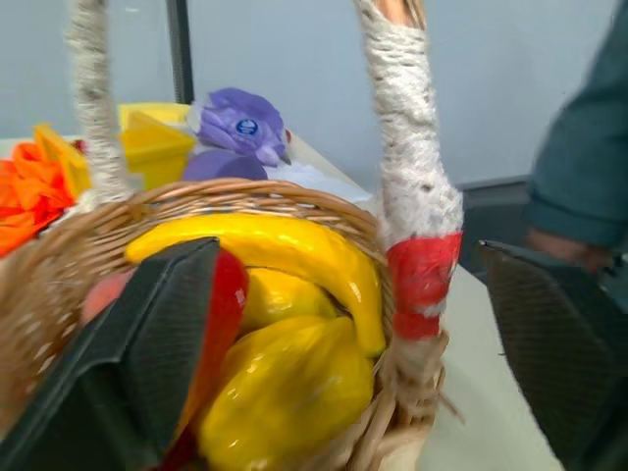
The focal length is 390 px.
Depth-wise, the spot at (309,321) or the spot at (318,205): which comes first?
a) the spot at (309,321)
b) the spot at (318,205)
a
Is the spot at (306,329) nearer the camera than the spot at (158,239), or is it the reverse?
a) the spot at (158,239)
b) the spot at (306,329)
b
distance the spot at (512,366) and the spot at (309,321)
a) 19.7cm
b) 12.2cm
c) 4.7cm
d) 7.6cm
b
